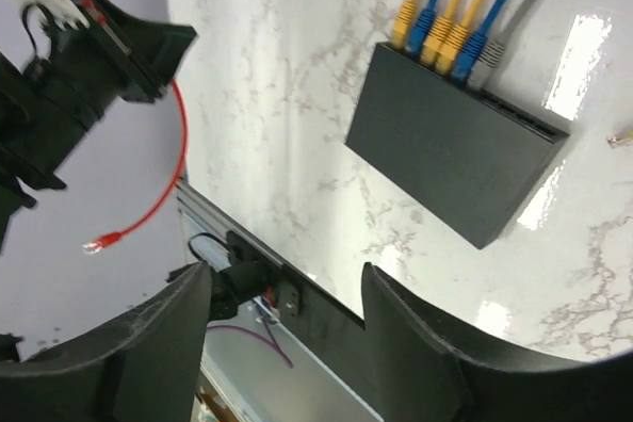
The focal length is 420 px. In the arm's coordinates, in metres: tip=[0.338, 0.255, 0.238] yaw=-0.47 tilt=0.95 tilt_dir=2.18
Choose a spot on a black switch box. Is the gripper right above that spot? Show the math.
Black switch box: pixel (466, 153)
Where the gripper would land: (538, 154)
Gap right in the picture: about -0.050 m
Gap up in the picture: about -0.013 m
Picture right, in the arm's axes = (cos(yaw), sin(yaw)) = (cos(-0.47), sin(-0.47)) = (0.892, -0.453)
Picture up, in the arm's axes = (-sin(yaw), cos(yaw)) = (0.453, 0.892)
Move = gap right * picture right + gap up * picture up = -0.050 * (0.892, -0.453) + (-0.013) * (0.453, 0.892) = (-0.050, 0.011) m
New position = tip + move = (0.338, 0.255) + (-0.050, 0.011) = (0.288, 0.266) m
Distance to move = sqrt((-0.050)^2 + 0.011^2) = 0.051 m
Lined up (within 0.02 m)? 0.051 >= 0.02, so no
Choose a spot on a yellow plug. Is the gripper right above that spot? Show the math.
Yellow plug: pixel (456, 38)
Where the gripper would land: (538, 154)
Gap right in the picture: about -0.077 m
Gap up in the picture: about 0.064 m
Picture right, in the arm's axes = (cos(yaw), sin(yaw)) = (cos(-0.47), sin(-0.47)) = (0.892, -0.453)
Picture up, in the arm's axes = (-sin(yaw), cos(yaw)) = (0.453, 0.892)
Move = gap right * picture right + gap up * picture up = -0.077 * (0.892, -0.453) + 0.064 * (0.453, 0.892) = (-0.040, 0.092) m
New position = tip + move = (0.338, 0.255) + (-0.040, 0.092) = (0.298, 0.347) m
Distance to move = sqrt((-0.040)^2 + 0.092^2) = 0.100 m
Lined up (within 0.02 m)? 0.100 >= 0.02, so no
